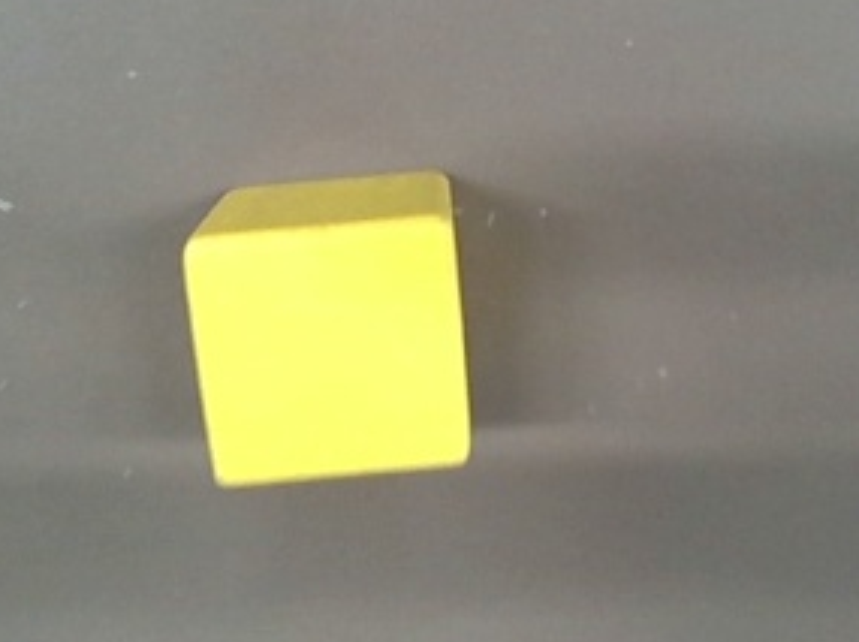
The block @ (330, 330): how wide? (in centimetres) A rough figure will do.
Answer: 5
